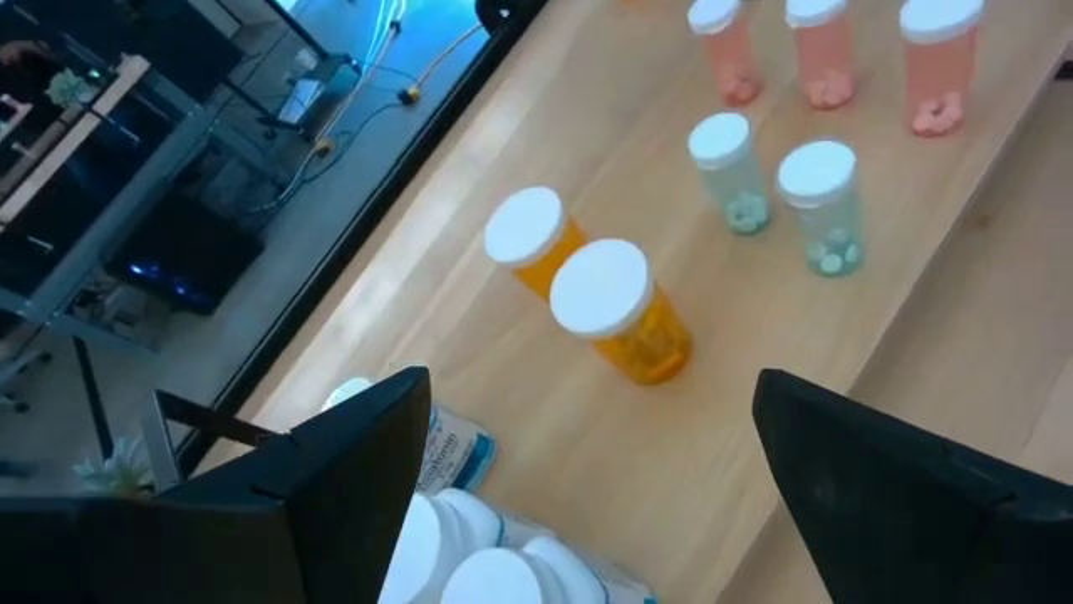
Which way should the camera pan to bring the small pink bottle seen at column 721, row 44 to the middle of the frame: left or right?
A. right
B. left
A
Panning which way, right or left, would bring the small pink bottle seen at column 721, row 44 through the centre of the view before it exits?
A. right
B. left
A
